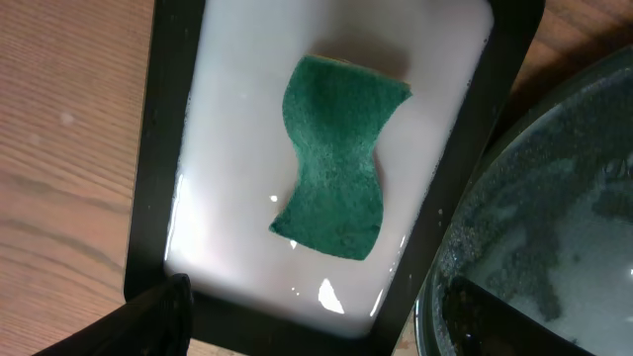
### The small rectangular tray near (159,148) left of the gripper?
Yep

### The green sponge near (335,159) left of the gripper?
Nope

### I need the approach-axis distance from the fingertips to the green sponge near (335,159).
106 millimeters

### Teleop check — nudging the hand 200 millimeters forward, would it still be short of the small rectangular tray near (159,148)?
Nope

